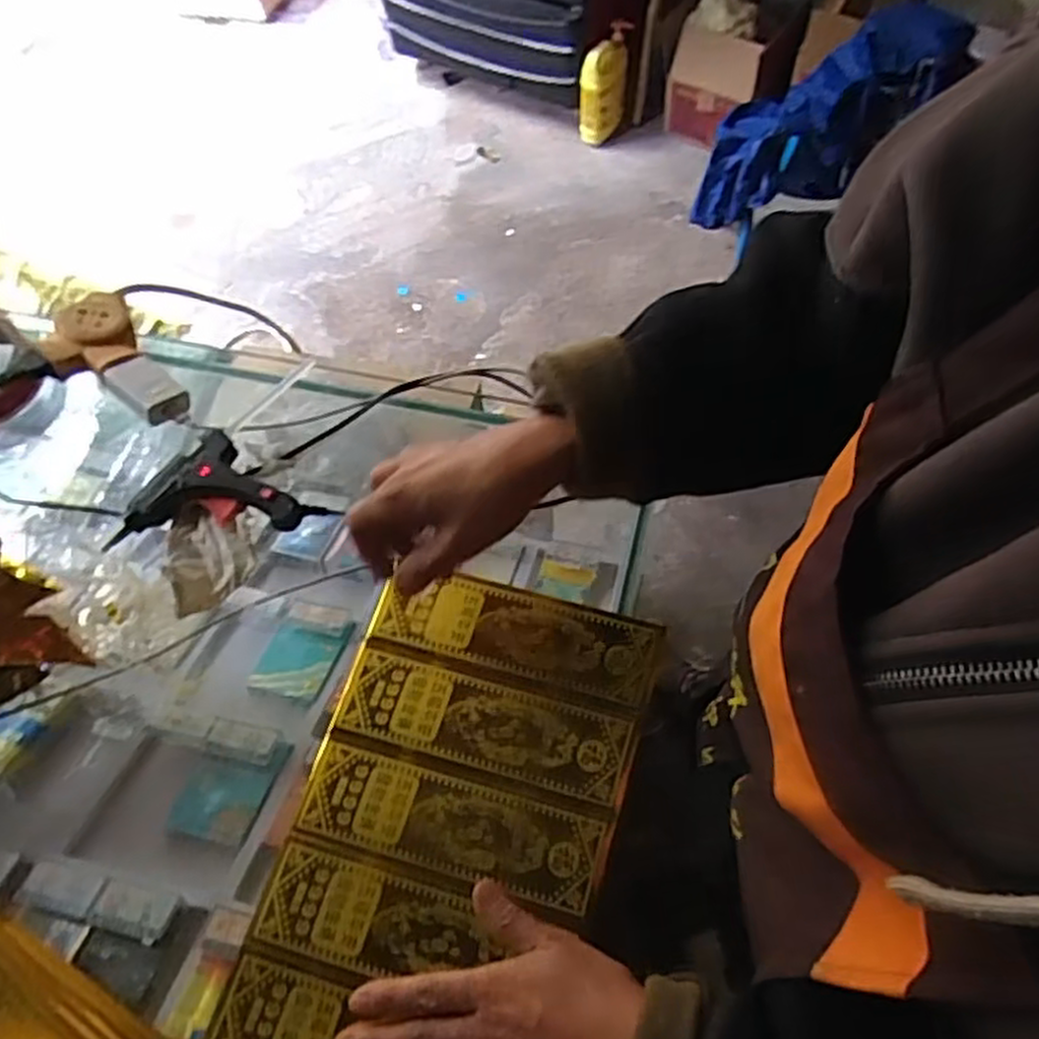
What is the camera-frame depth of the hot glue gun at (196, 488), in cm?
58.3
